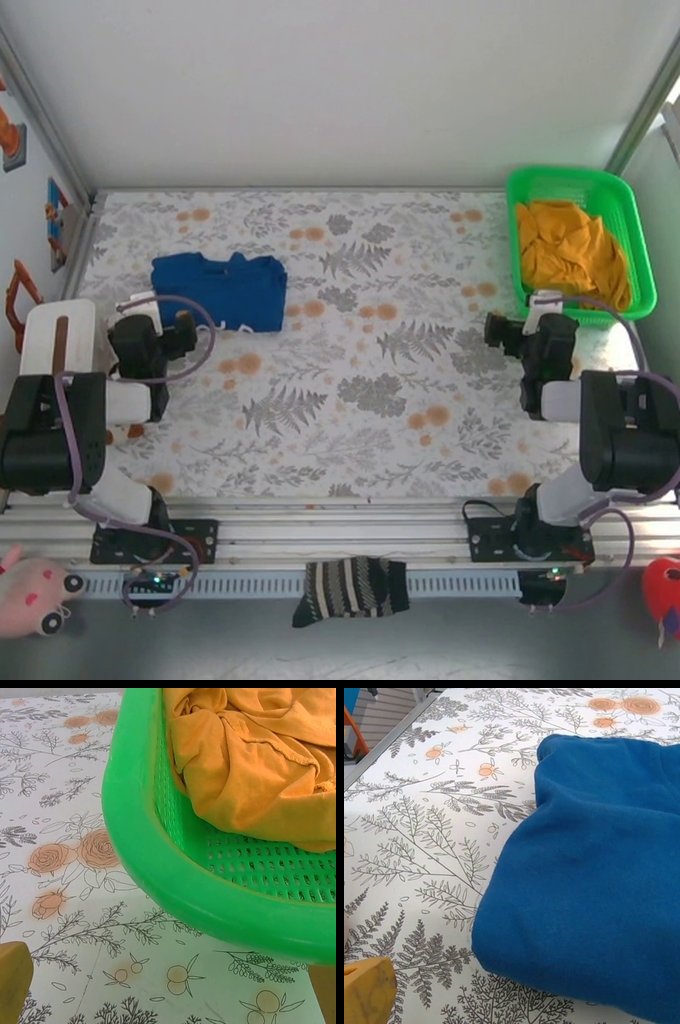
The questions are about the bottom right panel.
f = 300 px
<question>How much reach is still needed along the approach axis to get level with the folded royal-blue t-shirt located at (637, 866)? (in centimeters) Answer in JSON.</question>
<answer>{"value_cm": 4.8}</answer>
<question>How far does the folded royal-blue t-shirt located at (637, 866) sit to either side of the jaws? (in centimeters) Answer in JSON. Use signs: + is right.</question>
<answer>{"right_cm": 4.2}</answer>
